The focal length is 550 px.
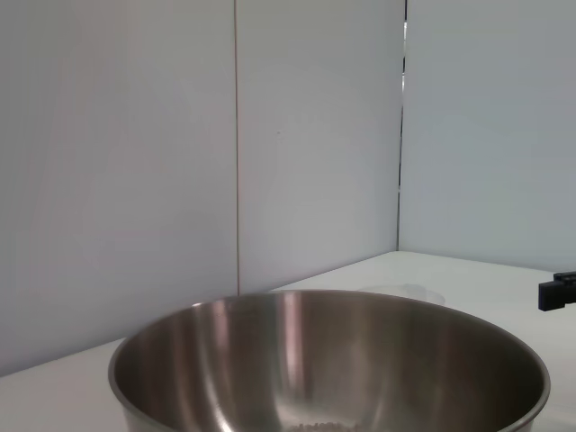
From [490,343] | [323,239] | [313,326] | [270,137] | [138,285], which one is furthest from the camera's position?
[323,239]

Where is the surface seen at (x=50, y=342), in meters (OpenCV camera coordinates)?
(-0.212, 0.114, 0.507)

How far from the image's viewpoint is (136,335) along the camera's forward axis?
0.286m

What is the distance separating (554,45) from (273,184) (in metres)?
0.439

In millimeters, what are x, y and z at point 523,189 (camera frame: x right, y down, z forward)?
(356, -43, 816)

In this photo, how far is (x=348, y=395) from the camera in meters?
0.363

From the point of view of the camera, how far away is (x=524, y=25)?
789 mm

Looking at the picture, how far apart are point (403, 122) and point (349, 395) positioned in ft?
2.140

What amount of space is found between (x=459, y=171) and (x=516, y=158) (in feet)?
0.287

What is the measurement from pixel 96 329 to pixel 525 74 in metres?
0.668

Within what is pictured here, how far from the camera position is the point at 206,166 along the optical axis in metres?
0.621

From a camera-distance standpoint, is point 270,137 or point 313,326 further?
point 270,137

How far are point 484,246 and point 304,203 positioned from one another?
1.019ft

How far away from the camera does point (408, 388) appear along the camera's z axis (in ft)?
1.132

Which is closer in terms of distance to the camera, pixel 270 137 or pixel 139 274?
pixel 139 274

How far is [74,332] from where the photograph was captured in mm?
523

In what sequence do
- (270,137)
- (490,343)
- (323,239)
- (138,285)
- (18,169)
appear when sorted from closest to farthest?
1. (490,343)
2. (18,169)
3. (138,285)
4. (270,137)
5. (323,239)

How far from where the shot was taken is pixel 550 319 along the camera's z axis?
0.603m

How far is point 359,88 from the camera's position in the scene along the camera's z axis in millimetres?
828

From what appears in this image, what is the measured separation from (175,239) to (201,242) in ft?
0.121

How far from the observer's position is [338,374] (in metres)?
0.367

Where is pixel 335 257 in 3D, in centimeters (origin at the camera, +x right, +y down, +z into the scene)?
(8.0, 6.0, 82.7)

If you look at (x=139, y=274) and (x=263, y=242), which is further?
(x=263, y=242)
